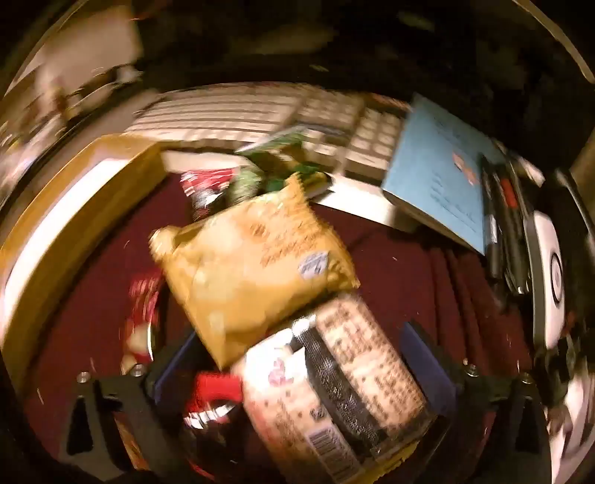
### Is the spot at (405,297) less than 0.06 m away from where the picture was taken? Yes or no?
no

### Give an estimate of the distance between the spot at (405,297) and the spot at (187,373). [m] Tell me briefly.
It comes to 0.113 m.

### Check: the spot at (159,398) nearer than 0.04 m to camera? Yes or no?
no

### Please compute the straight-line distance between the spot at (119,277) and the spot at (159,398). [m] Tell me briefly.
0.115 m

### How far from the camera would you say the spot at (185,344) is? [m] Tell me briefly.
0.076 m from the camera.

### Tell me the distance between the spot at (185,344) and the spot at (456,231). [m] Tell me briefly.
Straight line: 0.159 m.

